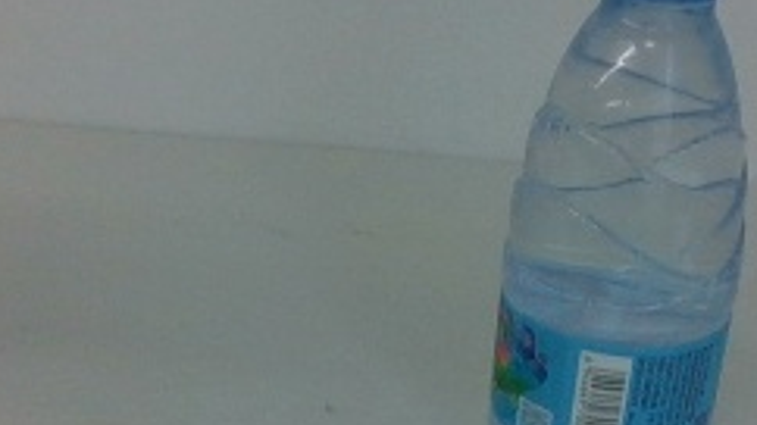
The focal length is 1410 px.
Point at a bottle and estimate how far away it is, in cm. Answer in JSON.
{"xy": [624, 257], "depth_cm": 37.4}
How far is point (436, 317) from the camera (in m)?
0.513
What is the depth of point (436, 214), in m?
0.591
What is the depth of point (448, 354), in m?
0.489
